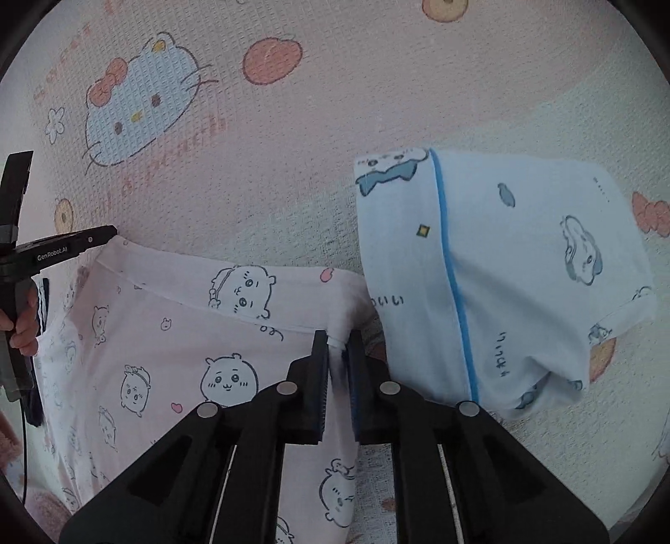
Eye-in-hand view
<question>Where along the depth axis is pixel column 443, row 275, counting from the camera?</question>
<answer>approximately 3.2 inches</answer>
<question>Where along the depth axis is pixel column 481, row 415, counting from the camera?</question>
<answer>approximately 2.5 inches</answer>
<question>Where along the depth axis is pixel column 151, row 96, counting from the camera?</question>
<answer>approximately 6.2 inches</answer>
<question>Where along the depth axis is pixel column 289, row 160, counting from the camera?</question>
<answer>approximately 6.5 inches</answer>
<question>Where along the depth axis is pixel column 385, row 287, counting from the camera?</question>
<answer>approximately 3.6 inches</answer>
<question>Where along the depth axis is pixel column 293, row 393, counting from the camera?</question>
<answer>approximately 3.1 inches</answer>
